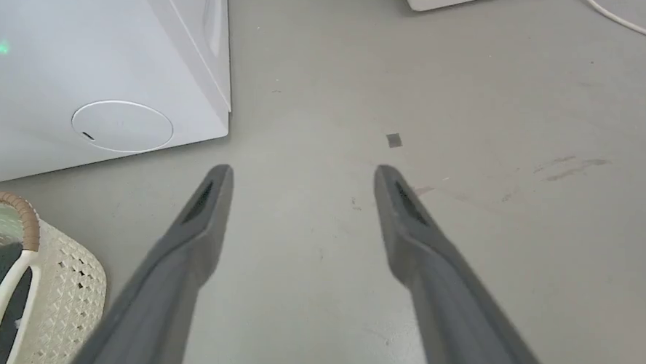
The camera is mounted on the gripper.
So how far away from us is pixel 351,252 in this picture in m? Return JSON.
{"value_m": 0.424}
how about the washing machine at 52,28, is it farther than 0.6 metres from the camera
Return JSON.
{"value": false}
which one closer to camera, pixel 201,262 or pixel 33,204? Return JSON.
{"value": "pixel 201,262"}
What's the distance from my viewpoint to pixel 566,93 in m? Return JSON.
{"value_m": 0.483}
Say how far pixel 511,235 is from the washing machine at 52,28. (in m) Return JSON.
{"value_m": 0.498}
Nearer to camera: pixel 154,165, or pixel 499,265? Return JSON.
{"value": "pixel 499,265"}
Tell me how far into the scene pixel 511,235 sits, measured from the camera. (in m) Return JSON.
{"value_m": 0.414}
